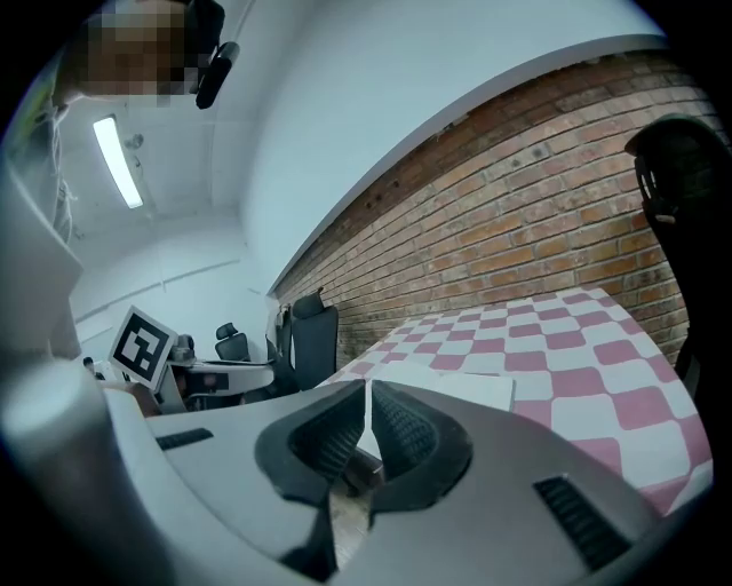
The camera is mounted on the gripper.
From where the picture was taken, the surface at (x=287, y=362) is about 142.7 cm away.
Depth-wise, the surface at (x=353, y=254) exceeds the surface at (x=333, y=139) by 34.8 cm.
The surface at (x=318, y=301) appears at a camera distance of 106.0 cm.
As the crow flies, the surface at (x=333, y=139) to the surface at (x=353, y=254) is 63.9 cm.
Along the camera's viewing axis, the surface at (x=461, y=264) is 62.3 cm out.
